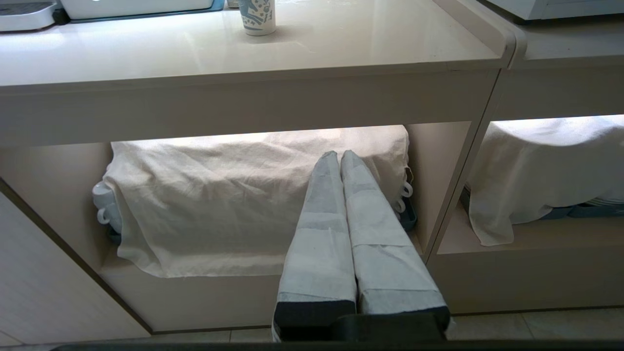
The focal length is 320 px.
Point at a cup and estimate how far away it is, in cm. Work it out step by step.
Location: (261, 23)
Edges: (241, 18), (274, 16)
Apparent size = sqrt((274 - 241)^2 + (18 - 16)^2) = 33 px
Actual size: about 5.3 cm
Depth = focal length * actual size / apparent size = 320 * 5.3 / 33 = 51.4 cm
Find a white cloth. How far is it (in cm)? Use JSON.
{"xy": [549, 164], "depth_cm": 71.4}
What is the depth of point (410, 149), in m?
0.808
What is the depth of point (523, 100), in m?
0.485
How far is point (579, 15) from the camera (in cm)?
49.5
